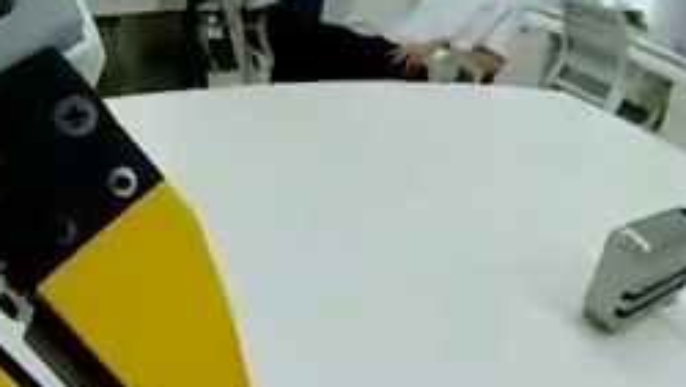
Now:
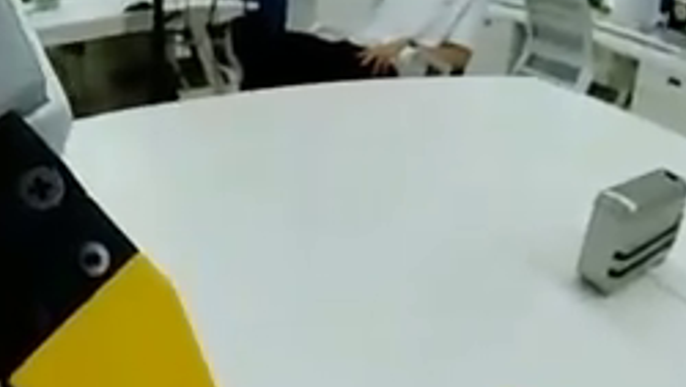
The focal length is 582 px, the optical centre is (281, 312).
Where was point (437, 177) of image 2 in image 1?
[452, 191]
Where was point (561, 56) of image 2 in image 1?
[594, 71]
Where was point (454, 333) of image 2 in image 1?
[447, 362]
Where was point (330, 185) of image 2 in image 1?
[341, 191]
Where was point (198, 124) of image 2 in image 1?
[227, 112]
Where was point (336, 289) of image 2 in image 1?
[332, 304]
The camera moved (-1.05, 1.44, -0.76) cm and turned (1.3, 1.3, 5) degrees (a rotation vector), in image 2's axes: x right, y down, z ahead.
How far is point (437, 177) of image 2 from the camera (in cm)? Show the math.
Same point in image 1: (452, 191)
Lens distortion: too large to triangulate
Depth ≈ 49.5 cm
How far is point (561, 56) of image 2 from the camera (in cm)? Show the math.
Same point in image 1: (594, 71)
Lens distortion: too large to triangulate
Depth ≈ 226.4 cm
